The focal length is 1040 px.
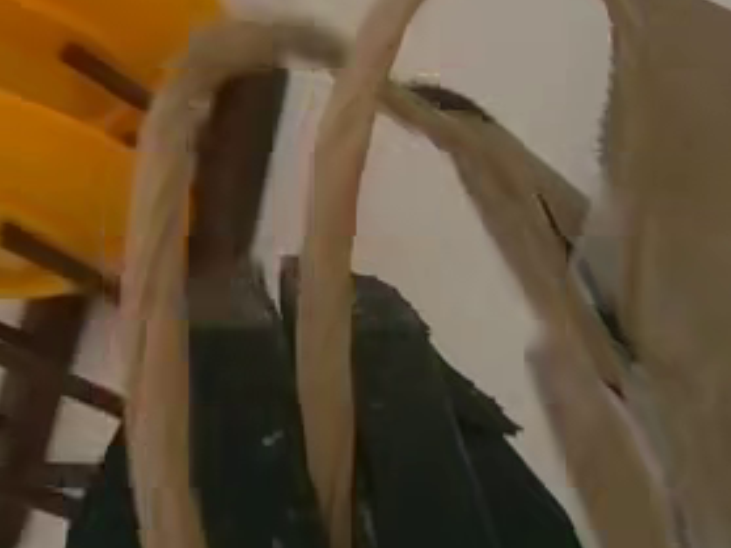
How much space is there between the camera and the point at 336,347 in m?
0.070

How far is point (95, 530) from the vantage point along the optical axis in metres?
0.062

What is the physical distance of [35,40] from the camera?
32.9 cm

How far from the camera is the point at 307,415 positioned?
0.067 meters

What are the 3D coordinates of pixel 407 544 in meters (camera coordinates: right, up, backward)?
(0.002, -0.016, -0.062)

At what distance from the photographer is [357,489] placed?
6.5 centimetres

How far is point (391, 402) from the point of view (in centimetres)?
6.9

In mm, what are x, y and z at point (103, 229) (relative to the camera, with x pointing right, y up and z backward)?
(-84, 14, -326)

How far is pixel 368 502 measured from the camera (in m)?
0.064

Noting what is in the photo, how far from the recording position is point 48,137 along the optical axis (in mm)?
287

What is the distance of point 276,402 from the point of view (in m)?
0.067

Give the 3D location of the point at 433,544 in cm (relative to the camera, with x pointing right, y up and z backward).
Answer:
(0.4, -1.6, -6.3)
